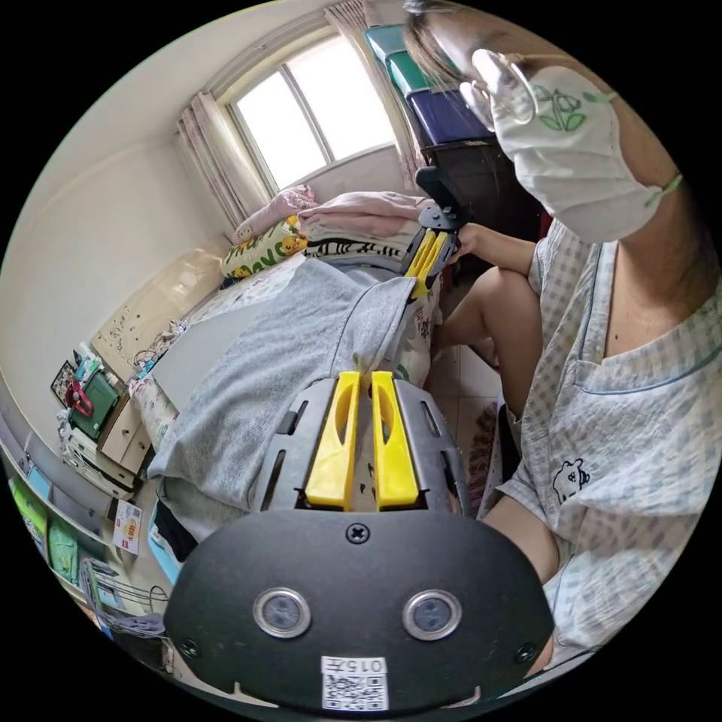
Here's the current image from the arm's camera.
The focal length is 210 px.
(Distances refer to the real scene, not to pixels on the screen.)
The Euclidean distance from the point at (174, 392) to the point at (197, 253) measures 3.90 meters.
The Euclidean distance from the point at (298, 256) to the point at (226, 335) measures 1.43 meters.
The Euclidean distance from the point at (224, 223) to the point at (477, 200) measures 4.41 meters.
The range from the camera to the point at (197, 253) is 2.99 meters.
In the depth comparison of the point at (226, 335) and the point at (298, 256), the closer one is the point at (226, 335).
